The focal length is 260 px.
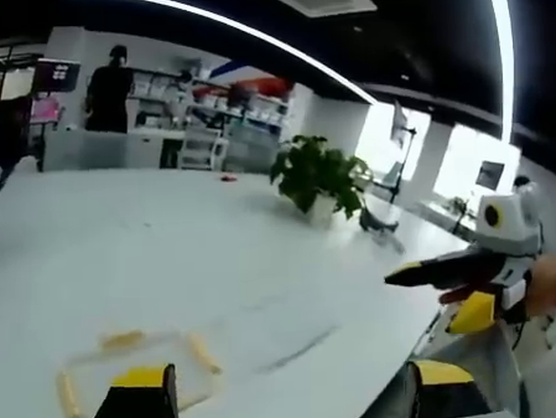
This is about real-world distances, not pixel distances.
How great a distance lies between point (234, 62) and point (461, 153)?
520.6 centimetres

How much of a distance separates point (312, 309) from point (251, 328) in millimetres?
134

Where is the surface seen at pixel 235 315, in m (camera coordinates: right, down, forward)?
(-0.069, 0.167, 0.389)

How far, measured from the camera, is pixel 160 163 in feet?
9.485

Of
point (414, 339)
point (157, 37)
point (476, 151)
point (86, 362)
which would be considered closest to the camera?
point (86, 362)

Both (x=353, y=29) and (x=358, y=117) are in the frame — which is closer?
(x=353, y=29)

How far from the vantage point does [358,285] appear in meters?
0.580

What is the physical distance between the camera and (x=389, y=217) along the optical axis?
1410 millimetres

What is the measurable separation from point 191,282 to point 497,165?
132.35 inches

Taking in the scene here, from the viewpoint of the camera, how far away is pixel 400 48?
344.0 centimetres

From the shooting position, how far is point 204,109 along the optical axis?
4643 mm

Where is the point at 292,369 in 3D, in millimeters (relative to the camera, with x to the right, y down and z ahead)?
(18, 215, 309)

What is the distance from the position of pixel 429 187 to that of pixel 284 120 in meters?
3.693

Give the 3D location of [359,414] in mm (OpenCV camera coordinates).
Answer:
(101, 256, 244)

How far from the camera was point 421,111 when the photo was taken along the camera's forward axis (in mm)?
5183

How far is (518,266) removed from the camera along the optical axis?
6.93 inches

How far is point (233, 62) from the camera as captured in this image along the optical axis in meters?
5.022

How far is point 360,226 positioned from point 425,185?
16.308 ft

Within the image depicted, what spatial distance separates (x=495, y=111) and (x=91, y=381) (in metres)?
5.860

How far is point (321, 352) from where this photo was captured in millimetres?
349

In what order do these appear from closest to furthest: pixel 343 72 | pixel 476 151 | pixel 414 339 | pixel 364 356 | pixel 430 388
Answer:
pixel 430 388 → pixel 364 356 → pixel 414 339 → pixel 476 151 → pixel 343 72

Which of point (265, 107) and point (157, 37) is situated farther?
point (265, 107)

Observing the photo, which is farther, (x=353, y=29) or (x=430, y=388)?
(x=353, y=29)
